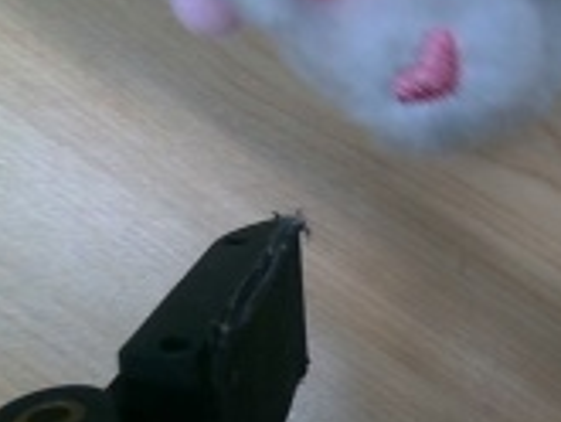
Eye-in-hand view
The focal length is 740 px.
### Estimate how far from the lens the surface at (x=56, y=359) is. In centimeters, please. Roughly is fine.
About 14 centimeters from the camera.

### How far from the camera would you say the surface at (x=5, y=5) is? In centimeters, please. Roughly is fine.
14 centimeters from the camera.

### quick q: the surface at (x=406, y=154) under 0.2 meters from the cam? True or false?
True.

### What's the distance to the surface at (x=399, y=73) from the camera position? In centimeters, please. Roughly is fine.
Roughly 8 centimeters from the viewpoint.

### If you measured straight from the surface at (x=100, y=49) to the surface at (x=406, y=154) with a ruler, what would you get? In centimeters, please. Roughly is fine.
~6 centimeters

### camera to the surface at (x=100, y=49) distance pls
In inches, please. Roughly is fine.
The depth is 5 inches.

